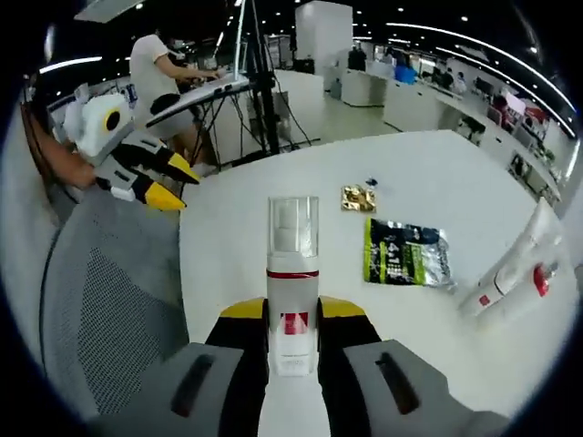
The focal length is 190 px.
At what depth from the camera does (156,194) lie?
0.167 m

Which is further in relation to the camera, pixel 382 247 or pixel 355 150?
pixel 355 150

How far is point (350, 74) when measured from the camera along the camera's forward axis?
8.800 ft

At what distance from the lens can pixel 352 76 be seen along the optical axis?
268.1 cm

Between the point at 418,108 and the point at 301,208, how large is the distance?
275.1cm

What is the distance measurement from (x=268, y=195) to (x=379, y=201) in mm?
205

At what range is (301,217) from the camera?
0.304 ft

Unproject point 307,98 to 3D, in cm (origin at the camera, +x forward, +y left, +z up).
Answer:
(166.2, -14.3, 114.5)

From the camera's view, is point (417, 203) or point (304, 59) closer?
point (417, 203)

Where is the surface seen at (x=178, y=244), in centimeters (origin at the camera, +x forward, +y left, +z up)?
(28.9, 19.7, -5.2)

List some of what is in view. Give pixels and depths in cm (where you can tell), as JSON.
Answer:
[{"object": "white bottle", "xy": [292, 273], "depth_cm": 9.2}, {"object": "green sachet", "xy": [406, 253], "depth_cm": 24.4}, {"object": "grey mesh chair", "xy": [99, 309]}, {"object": "small gold packet", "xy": [359, 198], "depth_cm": 33.1}, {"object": "white table", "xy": [273, 173], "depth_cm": 40.1}, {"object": "person", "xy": [158, 59]}]

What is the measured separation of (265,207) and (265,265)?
0.372ft

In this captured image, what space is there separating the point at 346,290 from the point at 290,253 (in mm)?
166

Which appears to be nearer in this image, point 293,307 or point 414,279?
point 293,307

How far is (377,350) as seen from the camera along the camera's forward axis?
0.162 ft

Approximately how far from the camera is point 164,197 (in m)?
0.173

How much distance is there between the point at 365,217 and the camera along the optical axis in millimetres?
303

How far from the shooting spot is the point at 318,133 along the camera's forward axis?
201.5 centimetres
